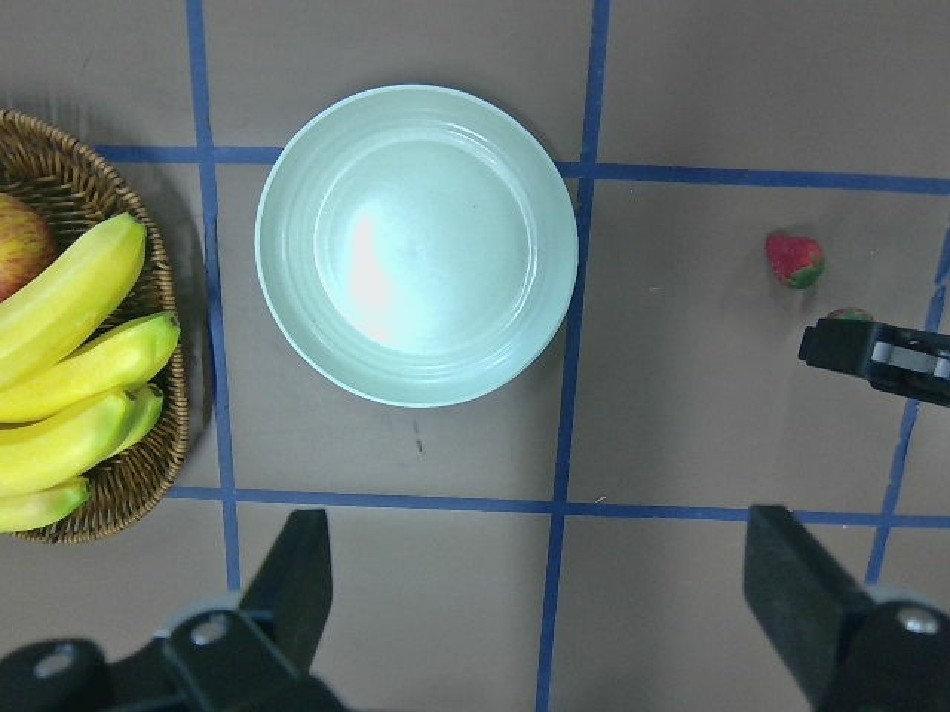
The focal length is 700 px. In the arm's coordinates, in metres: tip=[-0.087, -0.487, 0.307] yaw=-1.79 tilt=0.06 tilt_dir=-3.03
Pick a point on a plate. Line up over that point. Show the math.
Plate: pixel (417, 229)
Where the gripper would land: (505, 292)
Offset right in the picture ≈ -0.055 m
Offset up in the picture ≈ 0.041 m
Picture right, in the arm's axes = (cos(yaw), sin(yaw)) = (cos(-1.79), sin(-1.79)) = (-0.217, -0.976)
Picture up, in the arm's axes = (-sin(yaw), cos(yaw)) = (0.976, -0.217)
Move = offset right · picture right + offset up · picture up = -0.055 · (-0.217, -0.976) + 0.041 · (0.976, -0.217) = (0.052, 0.045) m
Goal = tip + move = (-0.087, -0.487) + (0.052, 0.045) = (-0.035, -0.442) m
Length of the move = √(0.052² + 0.045²) = 0.069 m
Lined up already (within 0.02 m)? 0.069 ≥ 0.02, so no
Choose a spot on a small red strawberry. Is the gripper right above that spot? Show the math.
Small red strawberry: pixel (796, 258)
Where the gripper would land: (505, 292)
Offset right in the picture ≈ 0.176 m
Offset up in the picture ≈ 0.022 m
Picture right, in the arm's axes = (cos(yaw), sin(yaw)) = (cos(-1.79), sin(-1.79)) = (-0.217, -0.976)
Picture up, in the arm's axes = (-sin(yaw), cos(yaw)) = (0.976, -0.217)
Move = offset right · picture right + offset up · picture up = 0.176 · (-0.217, -0.976) + 0.022 · (0.976, -0.217) = (-0.017, -0.177) m
Goal = tip + move = (-0.087, -0.487) + (-0.017, -0.177) = (-0.104, -0.664) m
Length of the move = √((-0.017)² + (-0.177)²) = 0.178 m
Lined up (within 0.02 m)? 0.178 ≥ 0.02, so no
